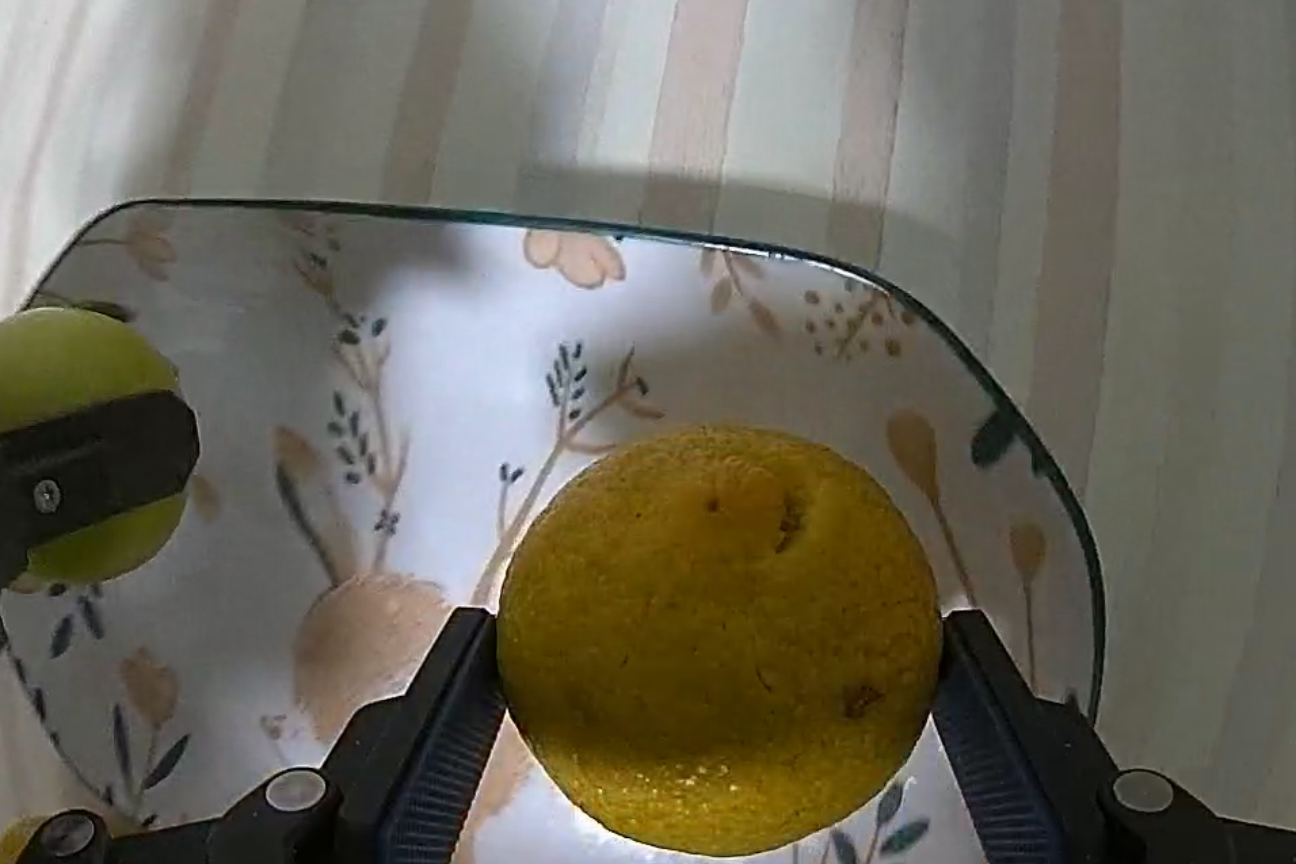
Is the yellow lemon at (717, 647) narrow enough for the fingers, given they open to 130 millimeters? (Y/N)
Y
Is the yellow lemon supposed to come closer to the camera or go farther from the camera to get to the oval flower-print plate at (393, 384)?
farther
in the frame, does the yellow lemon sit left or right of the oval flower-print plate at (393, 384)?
right
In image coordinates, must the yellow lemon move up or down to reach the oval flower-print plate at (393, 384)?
up
